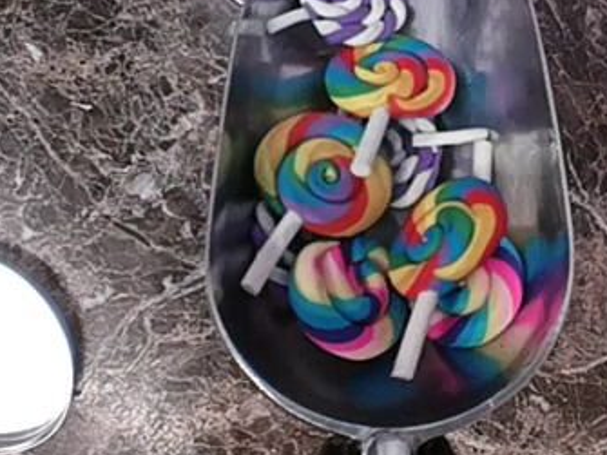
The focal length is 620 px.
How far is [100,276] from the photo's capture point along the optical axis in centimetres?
24.1

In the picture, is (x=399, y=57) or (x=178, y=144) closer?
(x=399, y=57)

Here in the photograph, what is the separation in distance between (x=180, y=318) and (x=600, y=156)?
204 millimetres

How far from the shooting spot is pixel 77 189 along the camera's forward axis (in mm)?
235

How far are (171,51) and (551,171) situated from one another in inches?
6.85

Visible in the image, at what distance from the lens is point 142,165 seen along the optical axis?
0.237m

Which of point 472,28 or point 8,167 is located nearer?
point 472,28

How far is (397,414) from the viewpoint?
90mm

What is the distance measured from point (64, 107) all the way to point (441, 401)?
19.3 cm

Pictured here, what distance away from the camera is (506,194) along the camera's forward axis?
0.101 metres

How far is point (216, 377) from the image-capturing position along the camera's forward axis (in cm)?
25.6

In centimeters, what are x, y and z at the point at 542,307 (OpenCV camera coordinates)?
(3.8, 1.3, 9.3)

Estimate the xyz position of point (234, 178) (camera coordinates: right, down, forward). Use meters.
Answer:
(-0.011, -0.008, 0.102)

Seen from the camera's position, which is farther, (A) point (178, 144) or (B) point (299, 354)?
(A) point (178, 144)

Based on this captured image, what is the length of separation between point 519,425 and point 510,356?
0.220 metres

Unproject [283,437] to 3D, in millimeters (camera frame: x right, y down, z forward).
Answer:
(-10, 93, 265)

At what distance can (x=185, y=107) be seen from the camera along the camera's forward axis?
0.776 ft

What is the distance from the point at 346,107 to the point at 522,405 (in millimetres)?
230

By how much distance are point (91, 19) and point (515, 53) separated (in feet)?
0.587

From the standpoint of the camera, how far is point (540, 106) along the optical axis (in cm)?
10.1

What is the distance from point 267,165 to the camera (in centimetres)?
10.4
